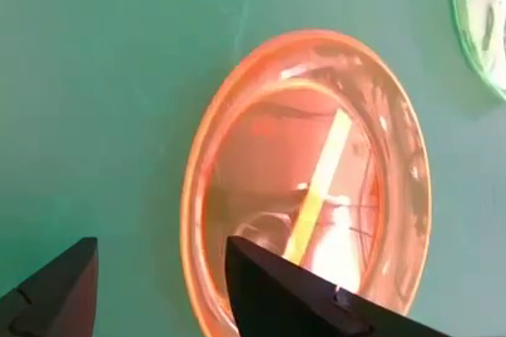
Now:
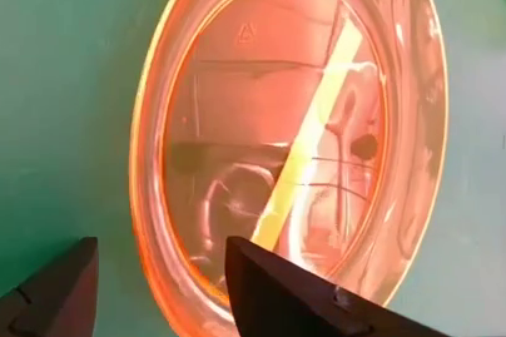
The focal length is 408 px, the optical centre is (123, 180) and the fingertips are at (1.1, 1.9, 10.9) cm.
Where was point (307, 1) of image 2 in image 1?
[313, 101]
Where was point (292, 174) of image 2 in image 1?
[307, 223]
